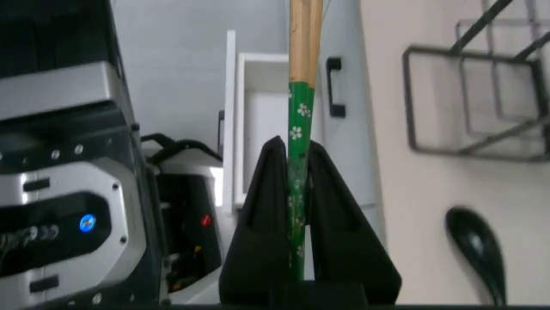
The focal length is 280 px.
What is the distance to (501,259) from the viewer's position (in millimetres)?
240

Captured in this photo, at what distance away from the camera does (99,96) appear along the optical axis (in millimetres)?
317

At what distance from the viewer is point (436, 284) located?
0.823 ft

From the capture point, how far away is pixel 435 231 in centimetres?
26.1

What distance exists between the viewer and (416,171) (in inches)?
10.75

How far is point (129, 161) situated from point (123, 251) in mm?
103

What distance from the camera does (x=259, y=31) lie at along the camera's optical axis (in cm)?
116.6

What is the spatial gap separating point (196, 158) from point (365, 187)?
0.599 meters

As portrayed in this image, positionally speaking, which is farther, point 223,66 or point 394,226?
point 223,66

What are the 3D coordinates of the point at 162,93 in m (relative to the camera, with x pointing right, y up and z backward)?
(-0.452, 0.260, -1.151)

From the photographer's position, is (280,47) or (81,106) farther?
(280,47)

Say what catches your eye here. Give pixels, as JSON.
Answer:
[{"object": "pale wooden chopsticks", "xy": [302, 52]}]

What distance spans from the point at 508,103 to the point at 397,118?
12.2cm

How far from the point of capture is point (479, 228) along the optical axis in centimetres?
24.8

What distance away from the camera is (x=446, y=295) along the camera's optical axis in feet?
0.818

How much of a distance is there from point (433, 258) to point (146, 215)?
31.1cm

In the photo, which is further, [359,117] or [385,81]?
[359,117]

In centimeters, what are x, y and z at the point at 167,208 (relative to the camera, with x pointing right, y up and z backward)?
(-31.5, -15.7, -83.8)
